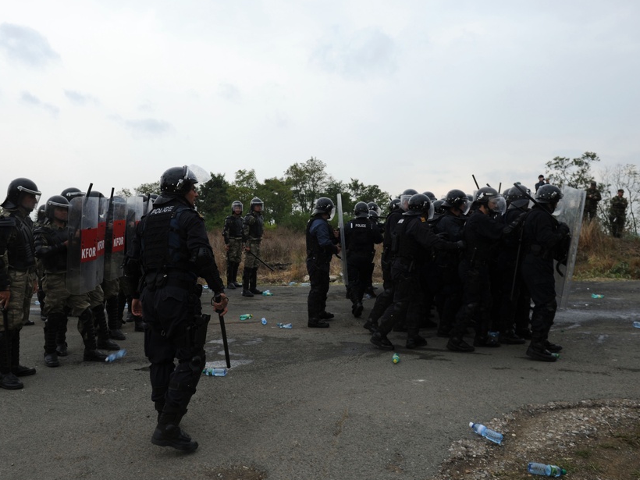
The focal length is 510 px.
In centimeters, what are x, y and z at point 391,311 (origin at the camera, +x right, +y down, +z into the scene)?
(88, 89, 640)

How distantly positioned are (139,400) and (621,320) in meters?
7.42

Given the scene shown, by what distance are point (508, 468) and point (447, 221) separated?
153 inches

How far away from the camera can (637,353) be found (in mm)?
6371

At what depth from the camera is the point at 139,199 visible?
751 centimetres

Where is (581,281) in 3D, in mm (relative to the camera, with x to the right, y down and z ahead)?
(6274, 997, 12714)

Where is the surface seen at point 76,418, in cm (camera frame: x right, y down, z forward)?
(-212, 155, 438)

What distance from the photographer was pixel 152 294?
3.79 meters

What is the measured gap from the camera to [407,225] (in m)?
6.45

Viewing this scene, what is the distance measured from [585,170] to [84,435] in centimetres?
2212

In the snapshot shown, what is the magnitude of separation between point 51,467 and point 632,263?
47.6ft

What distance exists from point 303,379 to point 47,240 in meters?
3.36

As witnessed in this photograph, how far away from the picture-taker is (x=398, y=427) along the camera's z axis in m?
4.07

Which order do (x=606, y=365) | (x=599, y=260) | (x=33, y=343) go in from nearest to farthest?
(x=606, y=365) < (x=33, y=343) < (x=599, y=260)

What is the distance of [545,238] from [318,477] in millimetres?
4123

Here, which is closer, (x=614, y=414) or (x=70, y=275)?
(x=614, y=414)

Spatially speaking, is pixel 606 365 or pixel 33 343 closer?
pixel 606 365

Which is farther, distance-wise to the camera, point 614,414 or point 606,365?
point 606,365

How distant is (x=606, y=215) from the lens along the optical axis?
17.9 metres

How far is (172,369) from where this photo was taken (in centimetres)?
383

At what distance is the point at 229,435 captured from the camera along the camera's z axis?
3.99 metres

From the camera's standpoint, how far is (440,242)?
20.4ft

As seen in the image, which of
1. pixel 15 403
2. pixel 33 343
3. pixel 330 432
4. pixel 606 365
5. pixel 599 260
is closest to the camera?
pixel 330 432
